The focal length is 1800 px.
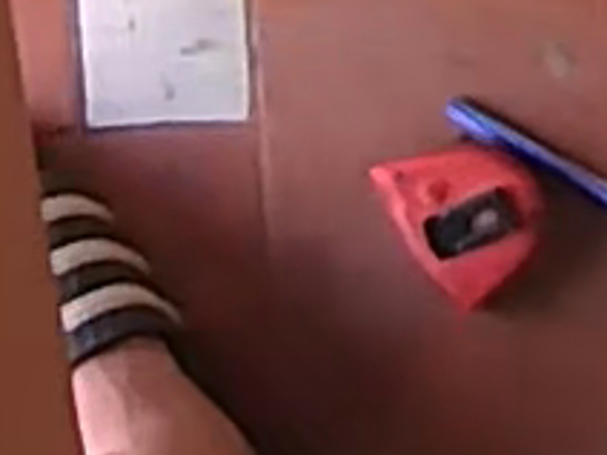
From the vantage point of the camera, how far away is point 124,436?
24.85 inches

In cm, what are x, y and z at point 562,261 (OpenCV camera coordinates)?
(10.5, 1.4, 72.4)

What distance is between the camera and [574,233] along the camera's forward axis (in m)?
0.723

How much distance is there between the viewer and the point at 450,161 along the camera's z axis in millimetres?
696

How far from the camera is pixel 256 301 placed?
72.3 centimetres

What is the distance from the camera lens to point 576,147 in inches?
28.33

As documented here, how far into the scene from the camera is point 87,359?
64.4 cm

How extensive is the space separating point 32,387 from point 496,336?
297 mm

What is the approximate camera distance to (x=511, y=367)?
72.6cm

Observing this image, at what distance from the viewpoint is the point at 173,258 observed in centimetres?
72.5

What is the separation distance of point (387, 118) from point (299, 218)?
2.11 inches

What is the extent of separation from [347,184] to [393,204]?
3.2 cm

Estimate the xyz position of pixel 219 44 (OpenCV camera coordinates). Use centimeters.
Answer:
(-3.4, -7.3, 72.5)

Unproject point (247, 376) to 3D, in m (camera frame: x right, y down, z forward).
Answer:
(-0.022, 0.059, 0.723)

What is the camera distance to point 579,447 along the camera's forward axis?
731 mm

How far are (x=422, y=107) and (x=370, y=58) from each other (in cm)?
2.8
